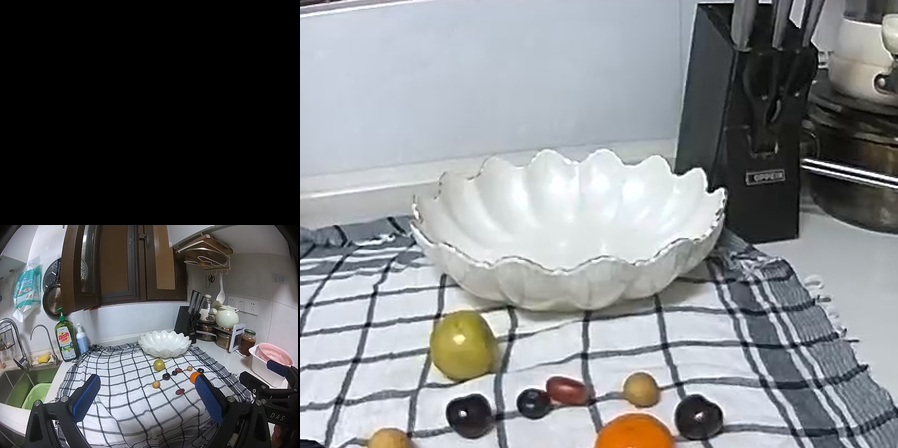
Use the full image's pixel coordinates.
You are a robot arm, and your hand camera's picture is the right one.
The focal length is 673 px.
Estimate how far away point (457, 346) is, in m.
0.444
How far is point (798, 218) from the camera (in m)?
0.671
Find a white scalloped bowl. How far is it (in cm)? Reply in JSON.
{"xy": [569, 229], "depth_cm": 68.7}
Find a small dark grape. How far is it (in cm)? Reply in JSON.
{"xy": [534, 402], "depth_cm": 42.3}
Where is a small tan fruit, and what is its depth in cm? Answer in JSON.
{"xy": [640, 389], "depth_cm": 42.9}
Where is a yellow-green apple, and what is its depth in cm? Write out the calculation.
Position in the image: (463, 346)
Opposite edges: (451, 311), (473, 379)
Size in the image = sqrt((473 - 451)^2 + (379 - 311)^2) = 71 px
Physical size ≈ 4.9 cm
Depth = focal length * physical size / size in the image = 673 * 4.9 / 71 = 46.4 cm
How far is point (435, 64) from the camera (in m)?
0.706
